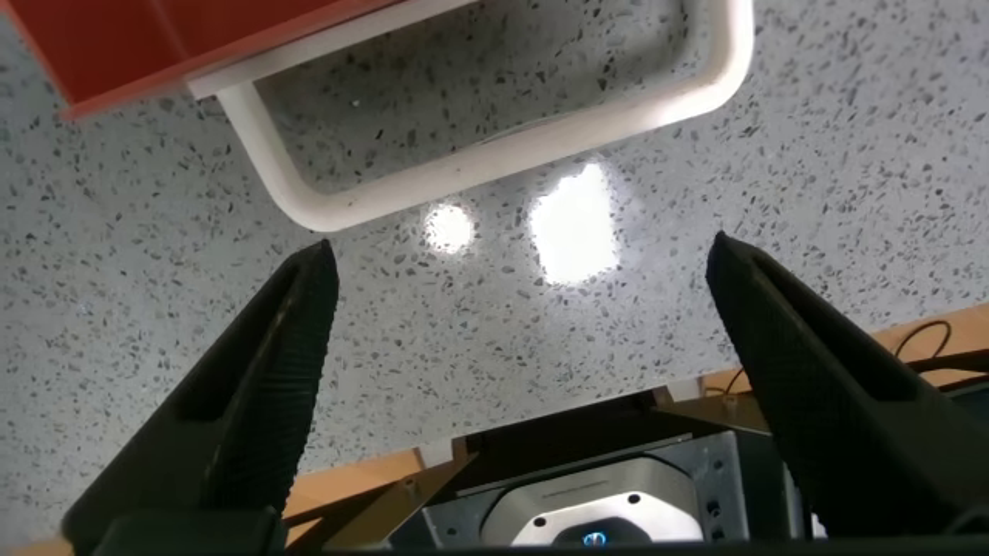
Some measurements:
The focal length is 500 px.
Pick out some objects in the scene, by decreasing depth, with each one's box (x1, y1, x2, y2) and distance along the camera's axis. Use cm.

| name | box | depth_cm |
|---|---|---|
| white plastic frame | [189, 0, 754, 232] | 13.9 |
| red box | [0, 0, 399, 117] | 12.4 |

